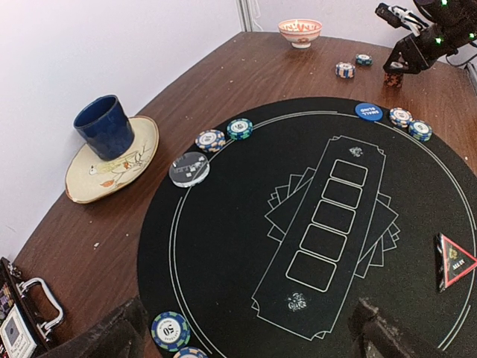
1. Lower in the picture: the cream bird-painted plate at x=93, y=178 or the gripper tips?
the gripper tips
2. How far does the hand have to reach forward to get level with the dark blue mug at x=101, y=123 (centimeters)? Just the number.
28.5
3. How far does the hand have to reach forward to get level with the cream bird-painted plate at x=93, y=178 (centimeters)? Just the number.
29.0
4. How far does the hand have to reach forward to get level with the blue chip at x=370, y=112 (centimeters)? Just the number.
32.8
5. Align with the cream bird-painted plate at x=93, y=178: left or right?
left
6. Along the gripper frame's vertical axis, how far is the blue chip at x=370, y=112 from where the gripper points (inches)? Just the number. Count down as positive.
-1.8
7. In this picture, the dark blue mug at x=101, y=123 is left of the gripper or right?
left
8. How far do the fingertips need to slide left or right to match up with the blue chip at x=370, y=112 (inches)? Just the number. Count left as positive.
-8.0
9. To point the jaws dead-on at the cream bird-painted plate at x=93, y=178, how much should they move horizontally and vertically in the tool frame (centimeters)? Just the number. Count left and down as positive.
(26.9, 5.9)
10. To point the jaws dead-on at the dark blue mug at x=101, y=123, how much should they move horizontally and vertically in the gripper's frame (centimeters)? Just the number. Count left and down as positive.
(22.8, -3.7)
